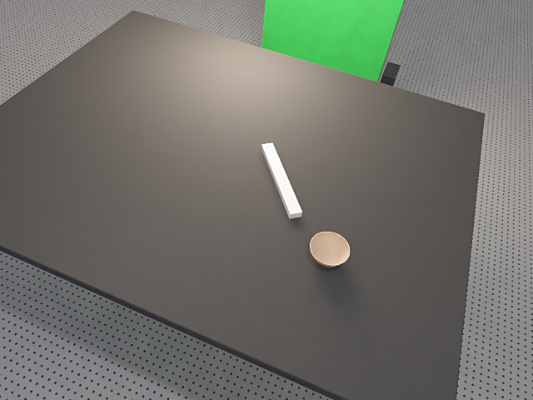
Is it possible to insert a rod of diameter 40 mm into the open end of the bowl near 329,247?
yep

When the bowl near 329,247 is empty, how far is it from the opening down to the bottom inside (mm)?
about 35 mm

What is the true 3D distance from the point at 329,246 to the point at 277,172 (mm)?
about 242 mm

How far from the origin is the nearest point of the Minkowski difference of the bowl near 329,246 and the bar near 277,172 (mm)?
about 84 mm

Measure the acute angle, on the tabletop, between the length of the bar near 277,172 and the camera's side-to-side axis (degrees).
about 74 deg

